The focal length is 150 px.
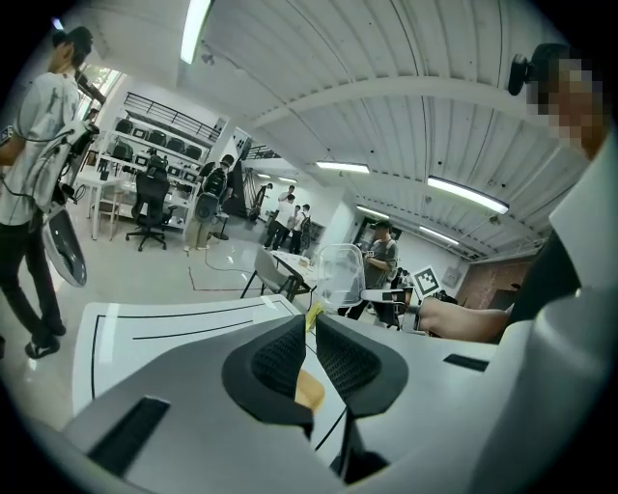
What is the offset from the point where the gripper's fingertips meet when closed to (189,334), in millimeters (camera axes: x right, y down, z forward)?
(-365, 214, 206)

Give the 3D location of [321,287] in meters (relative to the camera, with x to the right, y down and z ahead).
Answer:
(0.025, 0.109, 0.359)

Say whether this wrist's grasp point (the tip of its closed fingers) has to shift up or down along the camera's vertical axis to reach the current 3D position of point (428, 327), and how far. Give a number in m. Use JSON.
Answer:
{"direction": "down", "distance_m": 0.127}

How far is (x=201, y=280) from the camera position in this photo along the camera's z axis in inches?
65.57

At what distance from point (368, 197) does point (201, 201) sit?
474.6 cm

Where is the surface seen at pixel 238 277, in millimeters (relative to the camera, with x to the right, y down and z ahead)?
(-1169, 548, 2208)

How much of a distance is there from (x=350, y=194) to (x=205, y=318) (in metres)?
5.124

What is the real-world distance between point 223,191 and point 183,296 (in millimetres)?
1621

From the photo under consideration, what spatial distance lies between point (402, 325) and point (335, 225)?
4658 millimetres

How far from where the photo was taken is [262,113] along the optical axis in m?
2.436

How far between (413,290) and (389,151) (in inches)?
113.53

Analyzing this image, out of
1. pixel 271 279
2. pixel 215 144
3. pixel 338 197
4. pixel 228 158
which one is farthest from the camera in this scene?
pixel 338 197

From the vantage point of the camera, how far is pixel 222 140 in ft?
8.491

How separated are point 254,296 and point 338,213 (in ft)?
12.279

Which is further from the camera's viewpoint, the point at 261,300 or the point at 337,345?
the point at 261,300

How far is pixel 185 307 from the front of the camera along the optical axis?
389 mm

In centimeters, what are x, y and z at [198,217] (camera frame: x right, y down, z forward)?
(-184.4, -43.1, 203.8)

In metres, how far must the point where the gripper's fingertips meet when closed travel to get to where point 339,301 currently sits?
0.255

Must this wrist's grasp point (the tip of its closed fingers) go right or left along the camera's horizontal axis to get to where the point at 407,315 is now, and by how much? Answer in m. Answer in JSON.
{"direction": "right", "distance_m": 0.202}

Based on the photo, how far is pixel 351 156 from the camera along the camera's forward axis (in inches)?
117.25

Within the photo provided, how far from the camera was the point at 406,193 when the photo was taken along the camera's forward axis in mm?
3260

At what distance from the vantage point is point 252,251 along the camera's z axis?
3.550 m

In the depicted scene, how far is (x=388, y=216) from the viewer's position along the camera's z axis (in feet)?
14.567

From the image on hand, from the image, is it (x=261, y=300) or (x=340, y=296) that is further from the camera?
(x=261, y=300)

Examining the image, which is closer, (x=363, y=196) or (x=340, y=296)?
(x=340, y=296)

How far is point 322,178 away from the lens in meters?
4.796

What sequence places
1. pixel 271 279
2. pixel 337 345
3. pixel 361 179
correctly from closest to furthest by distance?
pixel 337 345, pixel 271 279, pixel 361 179
